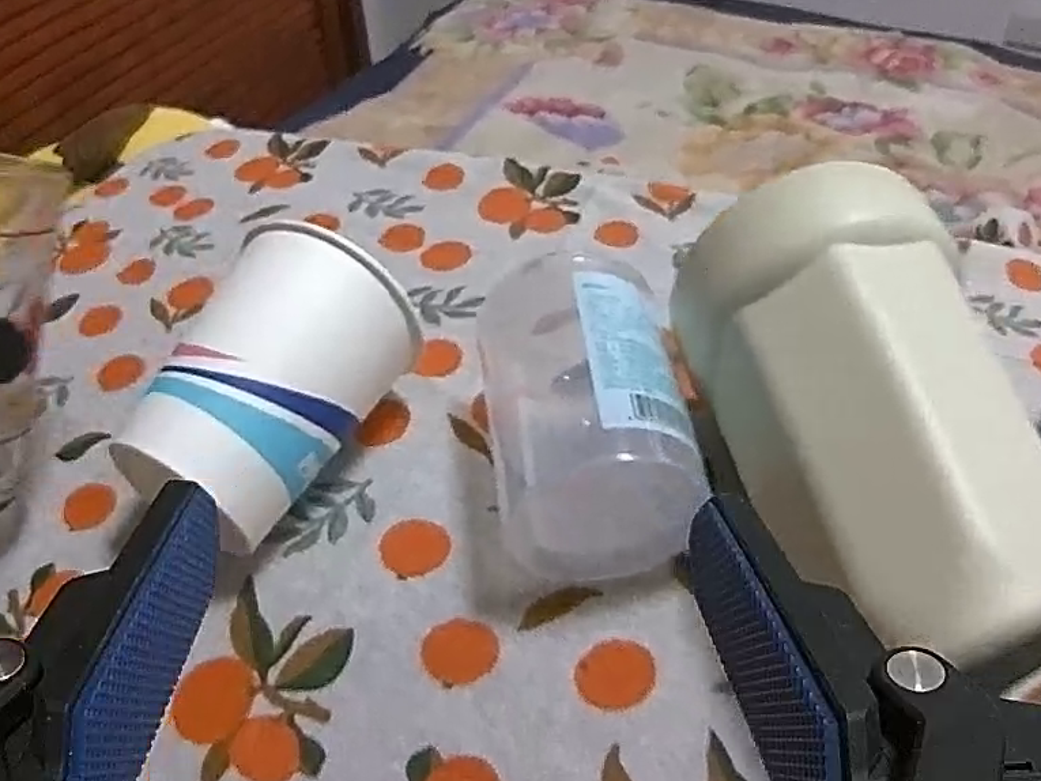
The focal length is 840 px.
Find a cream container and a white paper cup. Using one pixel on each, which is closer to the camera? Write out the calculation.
Cream container: at (872, 411), depth ≈ 16.7 cm
White paper cup: at (274, 384), depth ≈ 22.4 cm
Compare the depths: 16.7 < 22.4
Closer to the camera: cream container
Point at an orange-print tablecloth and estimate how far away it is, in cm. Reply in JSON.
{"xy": [478, 738], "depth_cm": 18.6}
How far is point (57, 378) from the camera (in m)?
0.31
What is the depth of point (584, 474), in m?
0.19
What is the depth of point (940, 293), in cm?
18.3
